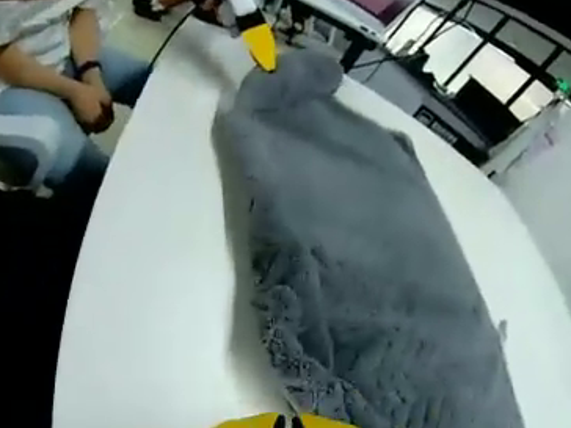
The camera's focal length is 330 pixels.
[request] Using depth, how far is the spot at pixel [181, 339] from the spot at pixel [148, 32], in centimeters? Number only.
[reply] 282.4
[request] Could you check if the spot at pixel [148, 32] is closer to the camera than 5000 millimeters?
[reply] Yes.
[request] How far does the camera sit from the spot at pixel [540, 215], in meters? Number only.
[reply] 2.140
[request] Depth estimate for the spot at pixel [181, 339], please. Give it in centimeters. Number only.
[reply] 14.2
